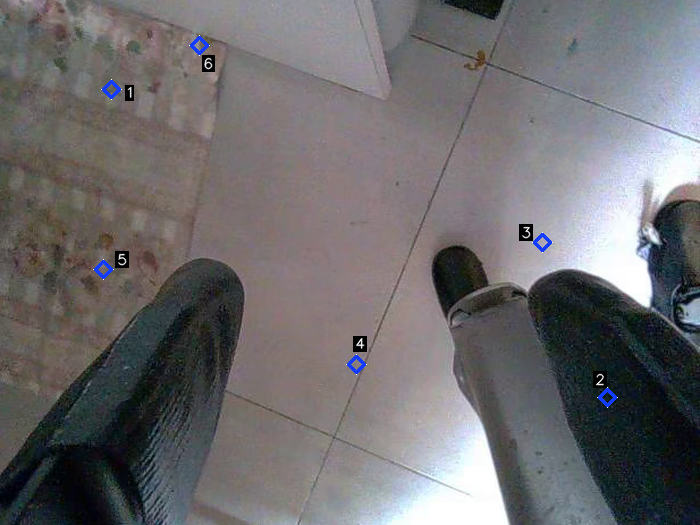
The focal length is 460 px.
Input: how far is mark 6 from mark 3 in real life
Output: 54.4 cm
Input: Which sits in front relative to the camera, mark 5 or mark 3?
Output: Mark 3
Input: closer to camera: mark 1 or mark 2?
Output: Mark 2
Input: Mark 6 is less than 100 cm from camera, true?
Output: Yes
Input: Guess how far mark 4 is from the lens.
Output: 69.2 cm
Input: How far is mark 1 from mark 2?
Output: 77.4 cm
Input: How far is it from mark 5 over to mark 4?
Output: 42.4 cm
